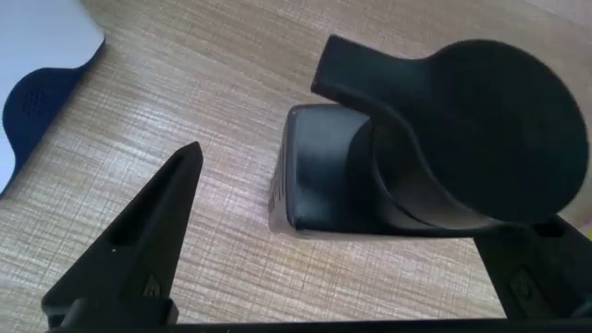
Seen from the camera, the point at (231, 132) lies at a depth of 18 centimetres.
Seen from the camera, the point at (541, 272) lies at a depth of 7 centimetres.
Between the point at (252, 228) and the point at (517, 295), the greater distance from the camera belongs to the point at (252, 228).
Of the point at (567, 28) and the point at (106, 141), the one farther from the camera is the point at (567, 28).
From the viewpoint of this photo, the point at (25, 39) is 12 centimetres away.
The distance of the point at (231, 132) from the point at (106, 141) is about 7 centimetres.
